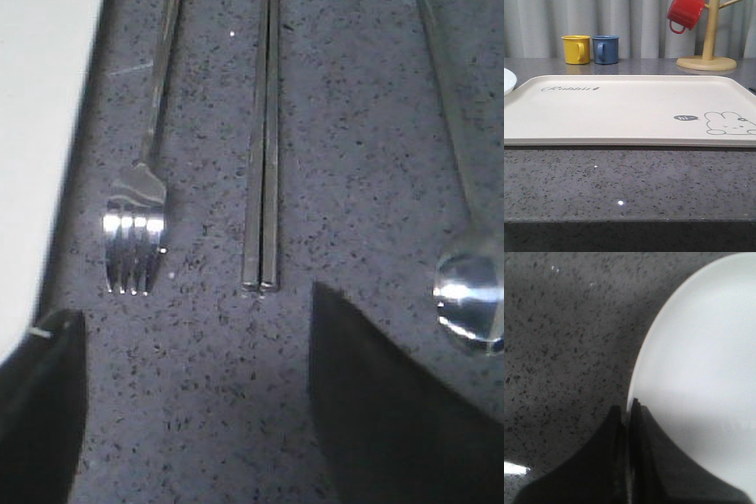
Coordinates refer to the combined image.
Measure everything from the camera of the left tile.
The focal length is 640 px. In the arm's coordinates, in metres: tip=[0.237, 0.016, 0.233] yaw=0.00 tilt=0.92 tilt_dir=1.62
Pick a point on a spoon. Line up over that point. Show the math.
Spoon: at (485, 289)
Going straight down, the gripper lands at: (229, 461)
Gap right in the picture ≈ 0.100 m
Gap up in the picture ≈ 0.057 m
Picture right, in the arm's axes = (cos(yaw), sin(yaw)) = (cos(0.00), sin(0.00)) = (1.000, 0.000)
Picture up, in the arm's axes = (-sin(yaw), cos(yaw)) = (0.000, 1.000)
Move = gap right × picture right + gap up × picture up = 0.100 × (1.000, 0.000) + 0.057 × (0.000, 1.000) = (0.100, 0.057) m
New position = tip + move = (0.237, 0.016) + (0.100, 0.057) = (0.337, 0.073) m
Length of the move = √(0.100² + 0.057²) = 0.115 m
Already lined up (within 0.02 m)? 0.115 ≥ 0.02, so no
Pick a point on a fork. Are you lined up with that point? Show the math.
Fork: at (145, 157)
Going straight down, the gripper lands at: (229, 461)
Gap right in the picture ≈ -0.030 m
Gap up in the picture ≈ 0.121 m
Picture right, in the arm's axes = (cos(yaw), sin(yaw)) = (cos(0.00), sin(0.00)) = (1.000, 0.000)
Picture up, in the arm's axes = (-sin(yaw), cos(yaw)) = (0.000, 1.000)
Move = gap right × picture right + gap up × picture up = -0.030 × (1.000, 0.000) + 0.121 × (0.000, 1.000) = (-0.030, 0.121) m
New position = tip + move = (0.237, 0.016) + (-0.030, 0.121) = (0.207, 0.137) m
Length of the move = √((-0.030)² + 0.121²) = 0.125 m
Lined up (within 0.02 m)? 0.125 ≥ 0.02, so no
